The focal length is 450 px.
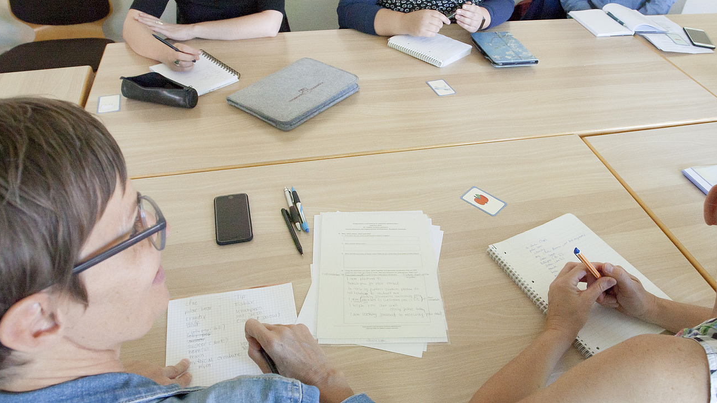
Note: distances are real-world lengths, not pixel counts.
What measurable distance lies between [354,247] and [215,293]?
29 centimetres

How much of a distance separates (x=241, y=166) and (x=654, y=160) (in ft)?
3.57

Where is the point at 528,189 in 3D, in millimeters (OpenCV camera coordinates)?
(417, -29, 1110)

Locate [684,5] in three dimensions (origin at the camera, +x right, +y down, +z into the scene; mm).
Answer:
(2153, -1297, 2993)

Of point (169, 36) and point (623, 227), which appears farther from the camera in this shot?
point (169, 36)

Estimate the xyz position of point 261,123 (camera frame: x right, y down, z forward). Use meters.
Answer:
(-0.28, -0.23, 1.31)

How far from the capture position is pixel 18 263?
440 mm

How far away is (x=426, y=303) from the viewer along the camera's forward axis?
34.1 inches

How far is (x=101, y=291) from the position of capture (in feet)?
1.89

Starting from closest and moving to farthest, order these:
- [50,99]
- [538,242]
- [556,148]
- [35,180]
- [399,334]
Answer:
[35,180] < [50,99] < [399,334] < [538,242] < [556,148]

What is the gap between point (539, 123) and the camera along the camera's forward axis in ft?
4.37

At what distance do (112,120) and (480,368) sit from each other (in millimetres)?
1161

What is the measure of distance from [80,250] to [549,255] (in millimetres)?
840

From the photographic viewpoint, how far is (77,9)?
2242 millimetres

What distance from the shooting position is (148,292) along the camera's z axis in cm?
67

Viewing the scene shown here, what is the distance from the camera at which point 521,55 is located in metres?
1.61

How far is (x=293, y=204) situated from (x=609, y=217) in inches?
28.6

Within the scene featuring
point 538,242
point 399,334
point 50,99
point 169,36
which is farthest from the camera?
point 169,36

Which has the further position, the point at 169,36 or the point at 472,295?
the point at 169,36

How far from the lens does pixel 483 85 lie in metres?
1.50

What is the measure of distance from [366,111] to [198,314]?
778 mm

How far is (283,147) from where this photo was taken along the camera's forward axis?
4.01 feet
